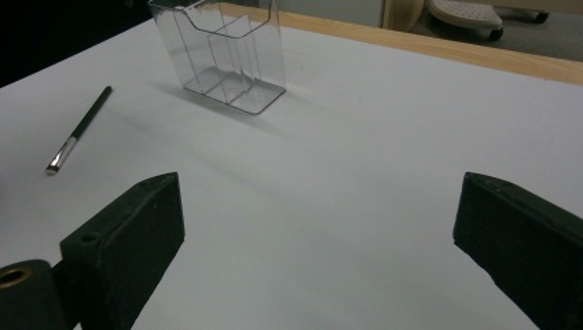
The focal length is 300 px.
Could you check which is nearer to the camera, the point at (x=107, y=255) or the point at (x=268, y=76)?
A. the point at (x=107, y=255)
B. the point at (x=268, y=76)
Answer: A. the point at (x=107, y=255)
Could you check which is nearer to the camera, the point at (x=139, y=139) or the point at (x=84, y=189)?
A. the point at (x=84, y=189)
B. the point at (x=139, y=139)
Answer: A. the point at (x=84, y=189)
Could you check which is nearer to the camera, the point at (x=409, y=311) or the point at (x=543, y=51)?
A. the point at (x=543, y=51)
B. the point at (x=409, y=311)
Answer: B. the point at (x=409, y=311)
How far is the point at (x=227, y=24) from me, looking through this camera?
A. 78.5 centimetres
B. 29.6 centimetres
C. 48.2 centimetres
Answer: B. 29.6 centimetres
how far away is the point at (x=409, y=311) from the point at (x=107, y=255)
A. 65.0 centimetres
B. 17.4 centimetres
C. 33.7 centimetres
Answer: B. 17.4 centimetres
